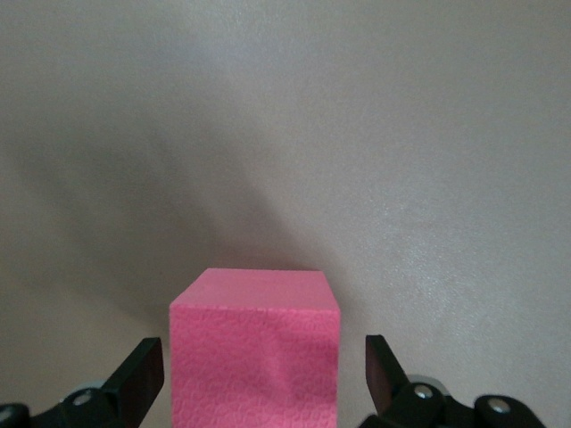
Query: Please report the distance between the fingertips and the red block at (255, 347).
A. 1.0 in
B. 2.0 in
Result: B.
